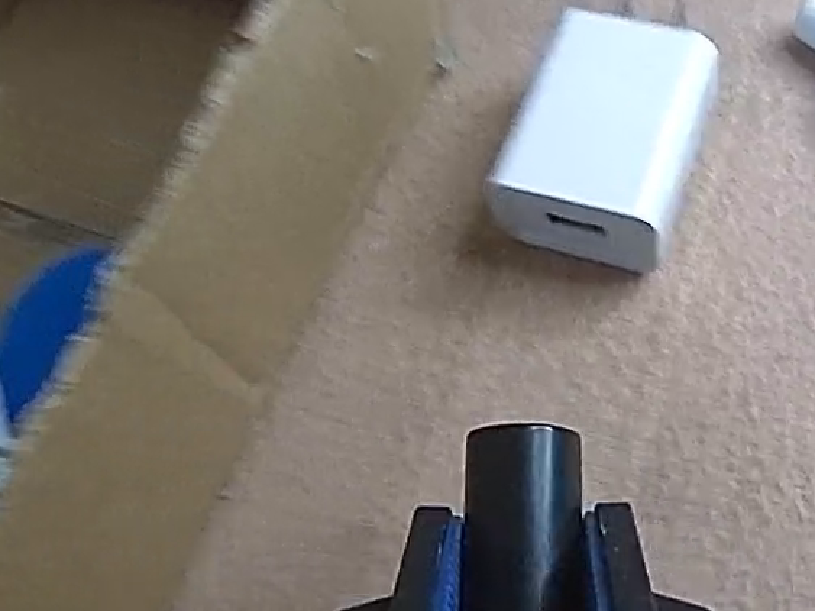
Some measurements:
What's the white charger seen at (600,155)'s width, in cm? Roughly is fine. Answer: roughly 4 cm
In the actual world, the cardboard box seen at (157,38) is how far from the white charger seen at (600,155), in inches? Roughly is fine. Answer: I get 5 in.
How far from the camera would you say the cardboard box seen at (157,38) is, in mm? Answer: I'd say 227 mm.
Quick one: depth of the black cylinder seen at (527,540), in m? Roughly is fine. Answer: I'd say 0.11 m.
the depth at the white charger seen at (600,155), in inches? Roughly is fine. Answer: About 7 in from the camera.
